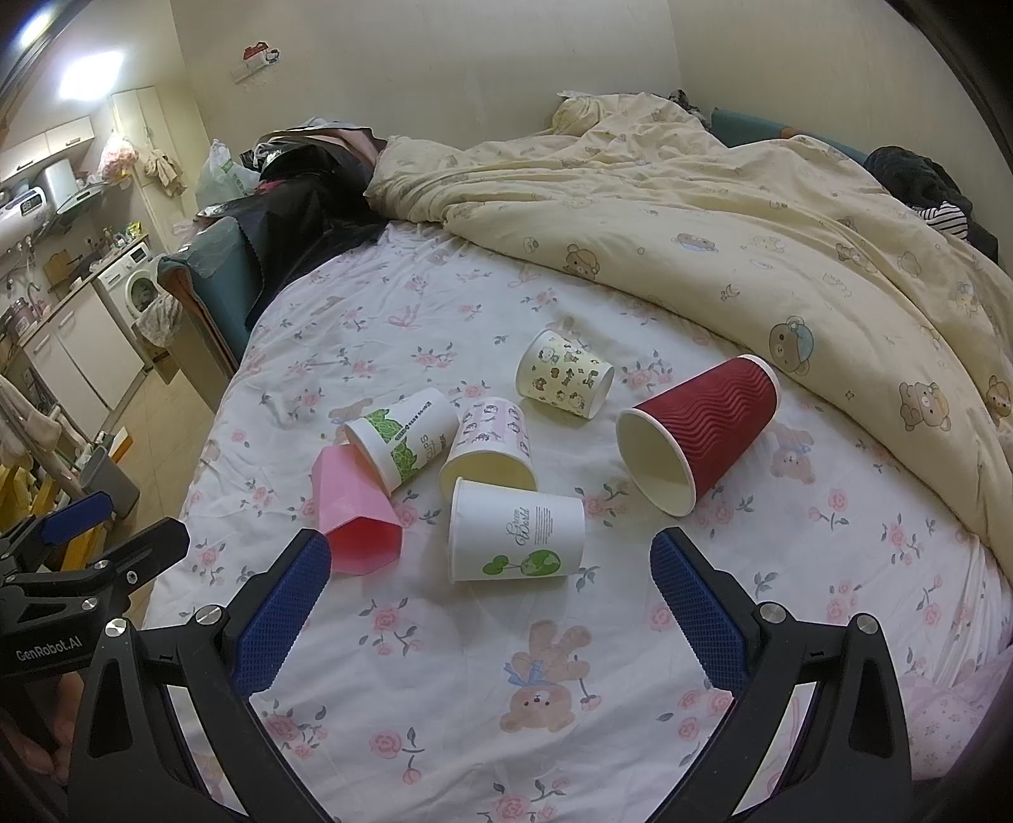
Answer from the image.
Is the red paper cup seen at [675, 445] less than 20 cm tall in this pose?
yes

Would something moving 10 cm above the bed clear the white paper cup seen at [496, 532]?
yes

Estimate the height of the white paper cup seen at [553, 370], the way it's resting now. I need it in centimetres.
6

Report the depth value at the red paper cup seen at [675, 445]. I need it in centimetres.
22

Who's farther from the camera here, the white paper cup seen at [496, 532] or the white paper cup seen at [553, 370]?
white paper cup seen at [553, 370]

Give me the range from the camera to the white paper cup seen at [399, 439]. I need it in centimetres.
29

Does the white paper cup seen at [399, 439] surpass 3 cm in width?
yes

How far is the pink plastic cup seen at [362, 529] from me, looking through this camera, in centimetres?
25

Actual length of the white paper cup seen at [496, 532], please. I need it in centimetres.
8

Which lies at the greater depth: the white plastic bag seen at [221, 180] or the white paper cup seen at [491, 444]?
white plastic bag

